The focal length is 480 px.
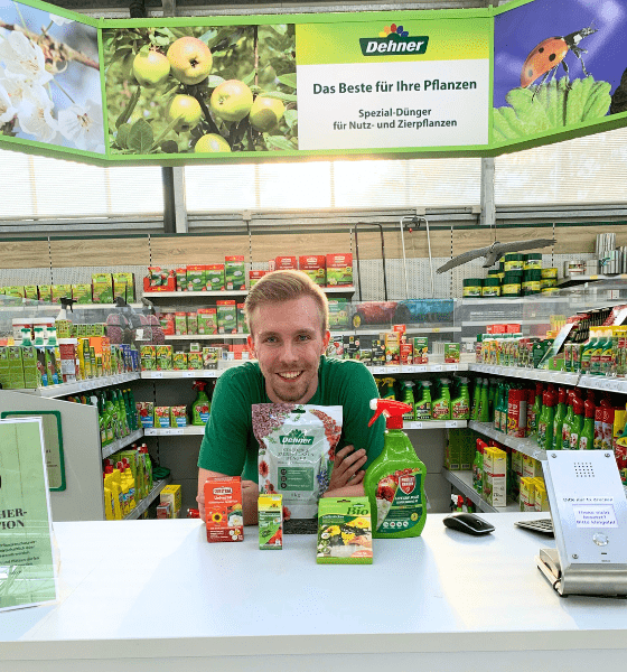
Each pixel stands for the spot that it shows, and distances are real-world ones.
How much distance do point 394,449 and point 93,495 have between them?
1.98 metres

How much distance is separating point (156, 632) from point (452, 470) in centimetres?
414

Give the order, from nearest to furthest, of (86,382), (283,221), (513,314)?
(86,382) < (513,314) < (283,221)

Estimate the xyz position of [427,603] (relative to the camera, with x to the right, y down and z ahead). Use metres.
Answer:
(0.20, 0.47, 0.86)

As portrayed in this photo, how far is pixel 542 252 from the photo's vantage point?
24.0 ft

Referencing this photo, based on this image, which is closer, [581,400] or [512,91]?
[512,91]

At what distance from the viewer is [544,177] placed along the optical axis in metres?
8.13

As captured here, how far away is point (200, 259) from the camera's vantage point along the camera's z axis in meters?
6.86

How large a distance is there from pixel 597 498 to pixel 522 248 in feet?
13.6

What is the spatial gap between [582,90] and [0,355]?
9.65ft

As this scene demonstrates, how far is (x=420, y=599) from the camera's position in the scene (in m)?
0.87

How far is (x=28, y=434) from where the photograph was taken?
36.3 inches

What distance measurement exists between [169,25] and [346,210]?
6.42m

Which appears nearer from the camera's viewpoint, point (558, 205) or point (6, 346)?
point (6, 346)

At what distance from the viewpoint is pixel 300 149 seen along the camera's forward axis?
1.89 m

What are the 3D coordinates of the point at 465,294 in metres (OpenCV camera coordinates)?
(1.69, -0.47, 5.39)

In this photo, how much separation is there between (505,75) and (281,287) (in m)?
1.28

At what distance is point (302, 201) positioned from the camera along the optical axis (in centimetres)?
812

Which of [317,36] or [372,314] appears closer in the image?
[317,36]

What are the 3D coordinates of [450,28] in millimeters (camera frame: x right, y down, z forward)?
(529, -1184, 1860)

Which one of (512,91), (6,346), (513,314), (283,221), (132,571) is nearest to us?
(132,571)

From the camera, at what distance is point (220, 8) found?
760 cm

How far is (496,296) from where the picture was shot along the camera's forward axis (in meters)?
5.23
